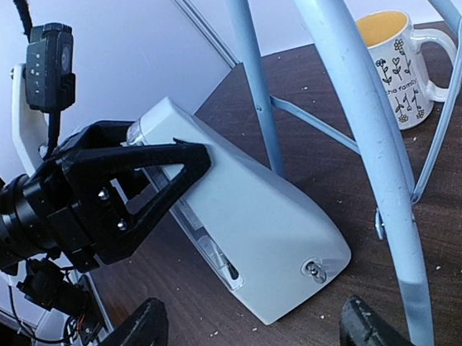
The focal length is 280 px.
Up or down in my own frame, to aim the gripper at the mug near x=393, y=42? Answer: up
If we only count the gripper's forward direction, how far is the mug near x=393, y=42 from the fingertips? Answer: 18.4 centimeters
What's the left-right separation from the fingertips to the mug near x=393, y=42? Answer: right by 13.3 centimeters
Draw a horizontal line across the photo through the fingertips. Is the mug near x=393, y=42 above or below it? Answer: above
